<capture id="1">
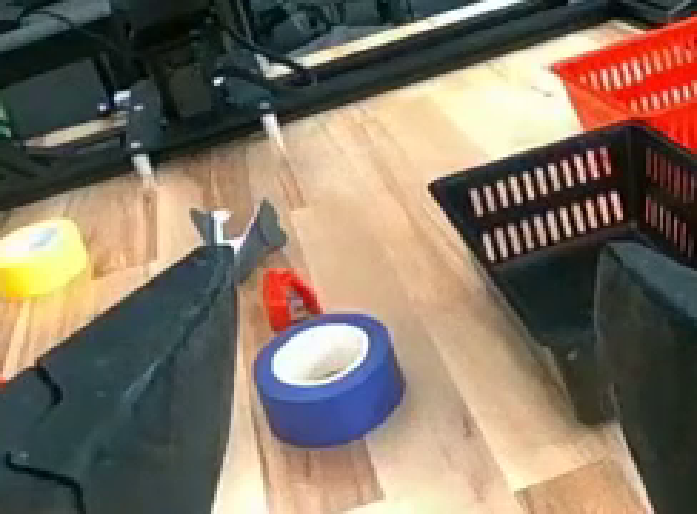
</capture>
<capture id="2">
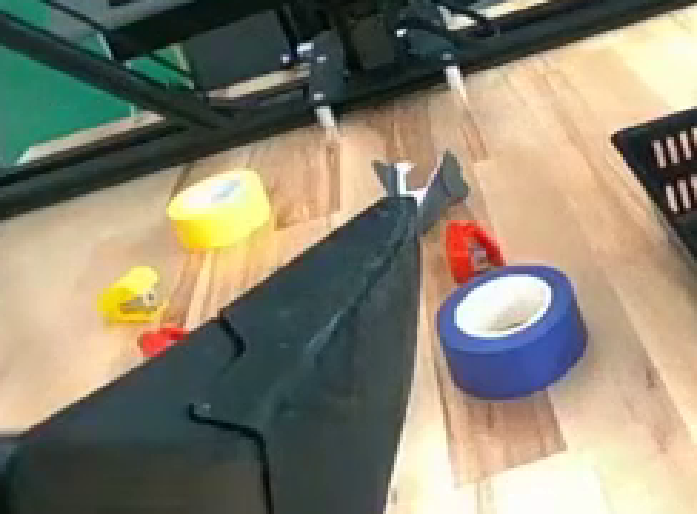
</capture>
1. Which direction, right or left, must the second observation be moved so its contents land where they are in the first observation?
left
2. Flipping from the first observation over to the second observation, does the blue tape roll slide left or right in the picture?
right
